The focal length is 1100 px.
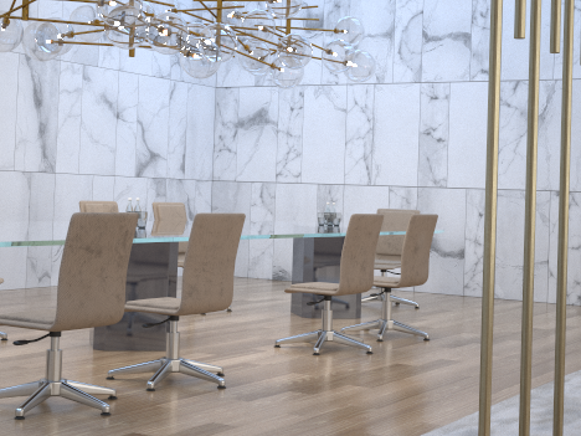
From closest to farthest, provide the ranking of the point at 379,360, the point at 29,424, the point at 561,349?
the point at 561,349 < the point at 29,424 < the point at 379,360

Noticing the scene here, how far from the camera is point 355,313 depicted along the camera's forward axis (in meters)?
10.1

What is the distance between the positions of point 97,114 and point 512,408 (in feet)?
25.9

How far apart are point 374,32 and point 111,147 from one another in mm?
3502

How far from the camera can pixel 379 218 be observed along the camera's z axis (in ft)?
26.4

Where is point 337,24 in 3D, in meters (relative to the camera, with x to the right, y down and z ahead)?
(0.42, -1.74, 9.81)

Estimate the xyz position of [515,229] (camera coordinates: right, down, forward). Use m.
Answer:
(2.56, 0.12, 12.55)

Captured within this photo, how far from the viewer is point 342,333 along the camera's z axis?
819cm

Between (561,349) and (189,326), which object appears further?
(189,326)

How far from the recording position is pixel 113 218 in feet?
18.0

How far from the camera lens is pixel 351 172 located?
44.7ft

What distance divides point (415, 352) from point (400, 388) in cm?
156

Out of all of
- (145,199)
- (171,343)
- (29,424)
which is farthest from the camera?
(145,199)

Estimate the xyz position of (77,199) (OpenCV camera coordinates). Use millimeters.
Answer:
(-2411, -214, 12478)

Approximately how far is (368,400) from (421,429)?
28.7 inches

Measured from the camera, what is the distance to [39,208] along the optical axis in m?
12.0

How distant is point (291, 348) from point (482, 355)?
589 centimetres

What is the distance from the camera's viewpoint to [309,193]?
45.7 feet

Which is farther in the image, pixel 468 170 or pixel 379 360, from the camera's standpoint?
pixel 468 170

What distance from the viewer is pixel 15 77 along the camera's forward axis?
37.9 feet

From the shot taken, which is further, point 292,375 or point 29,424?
point 292,375

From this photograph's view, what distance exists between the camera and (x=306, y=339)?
318 inches

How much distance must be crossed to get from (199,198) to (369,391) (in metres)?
8.36
